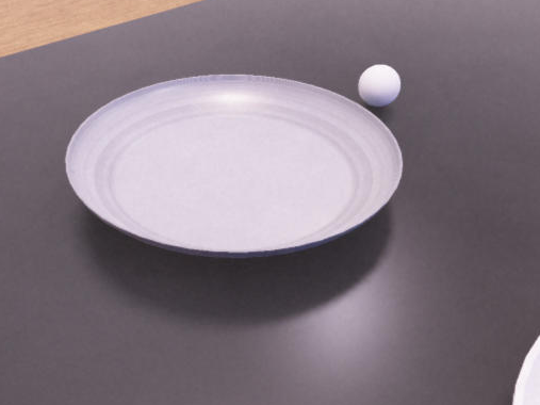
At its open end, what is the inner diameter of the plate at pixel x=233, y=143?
approx. 0.188 m
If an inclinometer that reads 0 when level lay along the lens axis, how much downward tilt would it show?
approx. 36°
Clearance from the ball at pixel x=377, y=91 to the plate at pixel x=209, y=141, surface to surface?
approx. 0.036 m
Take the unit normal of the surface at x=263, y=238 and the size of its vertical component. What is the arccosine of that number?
approx. 0°
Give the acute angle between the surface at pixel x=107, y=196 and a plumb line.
approx. 61°
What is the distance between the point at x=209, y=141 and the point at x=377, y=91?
approx. 0.126 m
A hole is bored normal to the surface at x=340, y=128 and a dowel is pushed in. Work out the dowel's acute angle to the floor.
approx. 58°
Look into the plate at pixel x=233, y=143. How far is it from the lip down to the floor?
approx. 0.020 m
